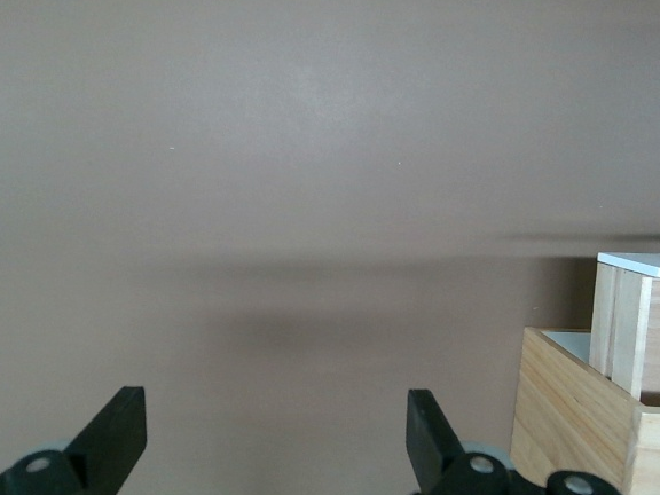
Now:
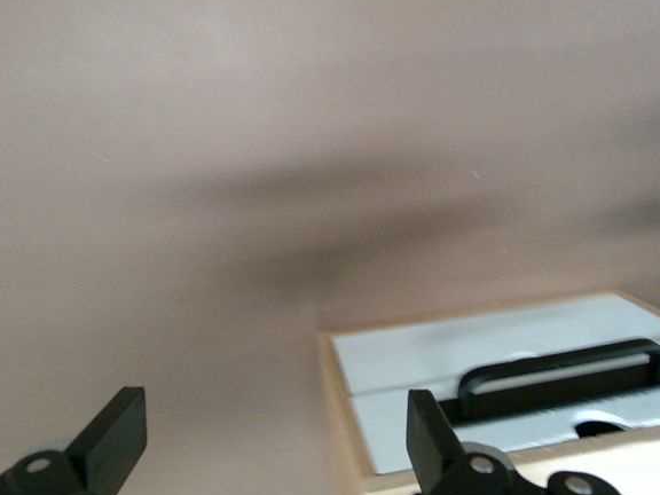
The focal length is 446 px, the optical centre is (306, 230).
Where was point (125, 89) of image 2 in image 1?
[436, 118]
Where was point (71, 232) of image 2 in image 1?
[370, 213]
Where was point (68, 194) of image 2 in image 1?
[376, 184]
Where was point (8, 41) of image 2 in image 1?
[370, 76]
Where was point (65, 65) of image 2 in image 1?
[401, 96]
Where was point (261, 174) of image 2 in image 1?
[515, 193]
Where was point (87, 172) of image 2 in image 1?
[394, 171]
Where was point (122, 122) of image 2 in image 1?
[427, 139]
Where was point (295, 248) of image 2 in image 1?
[526, 254]
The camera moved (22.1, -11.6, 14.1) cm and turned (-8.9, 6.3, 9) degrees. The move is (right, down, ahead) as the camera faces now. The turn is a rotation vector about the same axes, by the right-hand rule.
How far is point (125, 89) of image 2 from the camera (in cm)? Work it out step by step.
Match in image 1: (436, 118)
Lens distortion: small
Without the rotation = (436, 118) rotated by (8.9, -6.3, -9) degrees = (365, 28)
Parallax in x = 365 - 125 = 240 px
Pixels from centre = 365 - 306 = 59 px
Depth = (focal length · move right - pixels from centre · move ahead) / parallax = (446 · 22.1 - 59 · 14.1) / 240 = (9856.6 - 831.9) / 240 = 9024.7 / 240 = 37.6 cm
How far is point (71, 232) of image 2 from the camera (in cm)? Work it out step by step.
Match in image 1: (370, 213)
Lens distortion: small
Without the rotation = (370, 213) rotated by (8.9, -6.3, -9) degrees = (312, 137)
Parallax in x = 312 - 71 = 241 px
Pixels from centre = 312 - 306 = 6 px
Depth = (focal length · move right - pixels from centre · move ahead) / parallax = (446 · 22.1 - 6 · 14.1) / 241 = (9856.6 - 84.6) / 241 = 9772 / 241 = 40.5 cm
